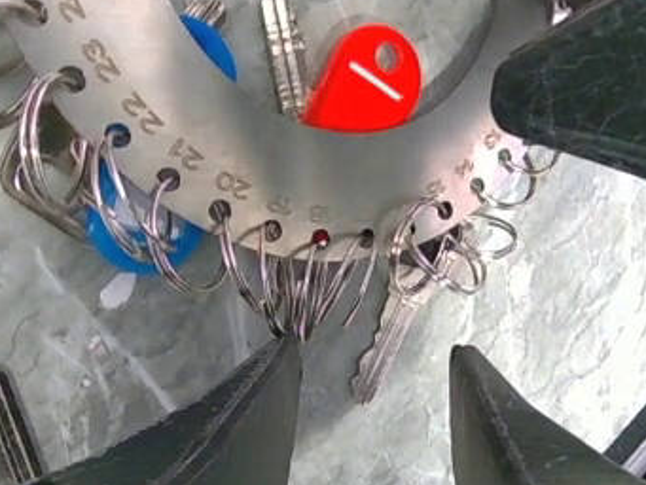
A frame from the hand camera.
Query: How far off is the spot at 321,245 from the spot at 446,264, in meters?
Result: 0.039 meters
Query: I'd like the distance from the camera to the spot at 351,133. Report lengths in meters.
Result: Looks like 0.159 meters.
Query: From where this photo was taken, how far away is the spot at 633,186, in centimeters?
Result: 21.8 centimeters.
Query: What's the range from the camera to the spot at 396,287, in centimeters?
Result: About 17.7 centimeters from the camera.
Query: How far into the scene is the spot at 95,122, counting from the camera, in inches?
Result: It's 5.2 inches away.
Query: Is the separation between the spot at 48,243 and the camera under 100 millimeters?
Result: No
